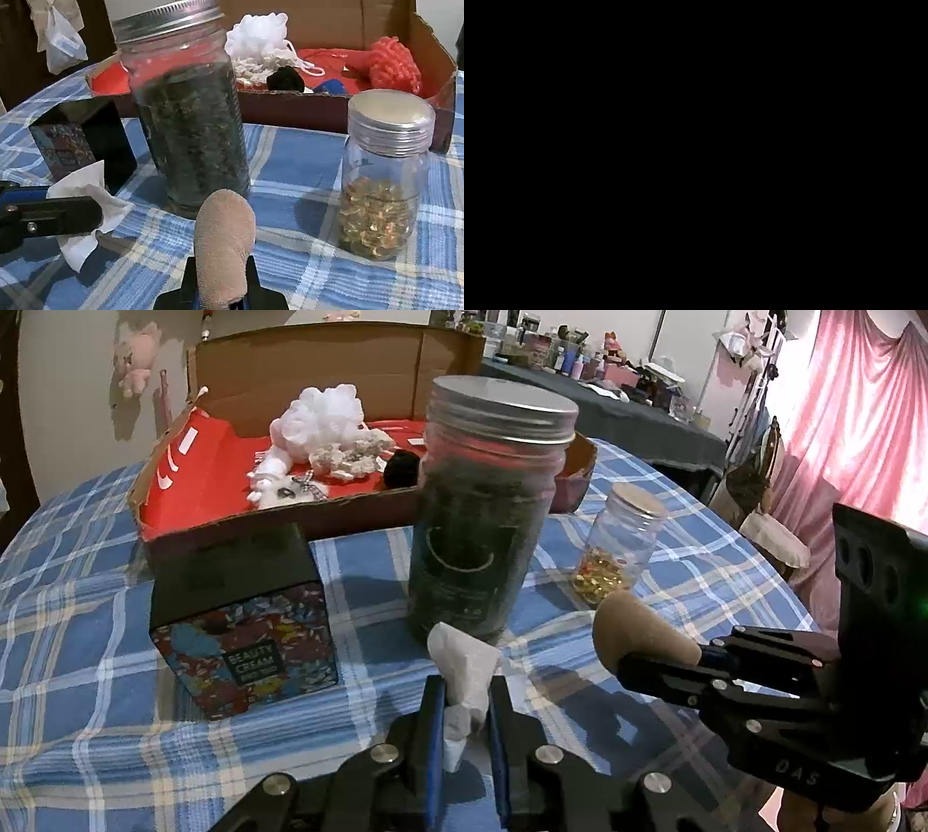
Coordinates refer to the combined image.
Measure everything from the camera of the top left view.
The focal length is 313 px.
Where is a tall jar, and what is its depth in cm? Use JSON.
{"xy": [190, 116], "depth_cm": 15.2}
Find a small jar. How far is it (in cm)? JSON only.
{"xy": [384, 172], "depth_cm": 11.8}
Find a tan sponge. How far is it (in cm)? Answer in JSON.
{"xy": [225, 253], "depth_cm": 9.9}
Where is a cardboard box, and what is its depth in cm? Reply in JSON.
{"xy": [432, 65], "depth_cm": 22.3}
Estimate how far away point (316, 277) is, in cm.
14.6
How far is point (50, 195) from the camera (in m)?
0.151
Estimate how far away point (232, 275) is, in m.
0.093
